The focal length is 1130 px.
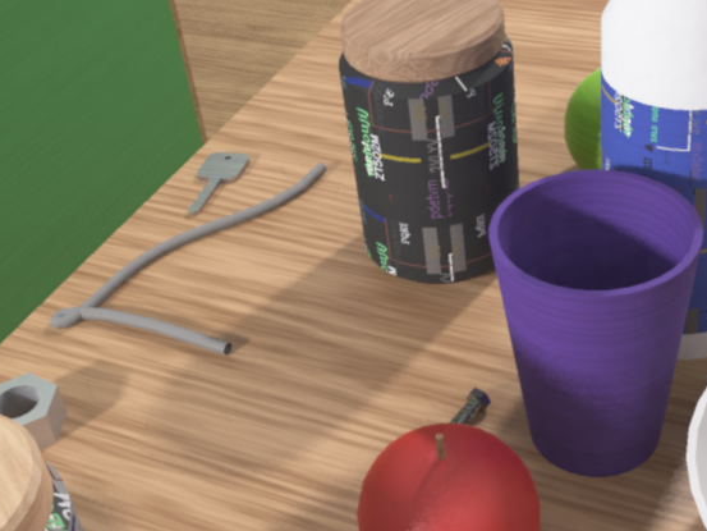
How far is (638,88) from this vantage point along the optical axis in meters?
0.425

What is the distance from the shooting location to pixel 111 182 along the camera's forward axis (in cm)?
106.1

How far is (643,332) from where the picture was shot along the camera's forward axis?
1.295 ft

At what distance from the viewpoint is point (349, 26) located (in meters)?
0.506

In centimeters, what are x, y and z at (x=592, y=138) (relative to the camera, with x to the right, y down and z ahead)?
(12.1, -6.4, 56.9)

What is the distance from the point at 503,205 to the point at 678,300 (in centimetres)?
7.4

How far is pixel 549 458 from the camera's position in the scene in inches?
18.09

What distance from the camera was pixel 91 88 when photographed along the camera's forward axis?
39.72 inches

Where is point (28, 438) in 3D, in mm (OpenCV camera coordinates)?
(-89, 47, 317)

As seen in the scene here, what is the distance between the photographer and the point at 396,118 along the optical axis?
49.6 centimetres

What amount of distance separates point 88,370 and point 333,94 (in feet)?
0.866

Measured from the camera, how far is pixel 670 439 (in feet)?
1.516

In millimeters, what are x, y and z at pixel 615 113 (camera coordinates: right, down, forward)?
(103, -60, 443)

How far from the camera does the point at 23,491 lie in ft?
0.985
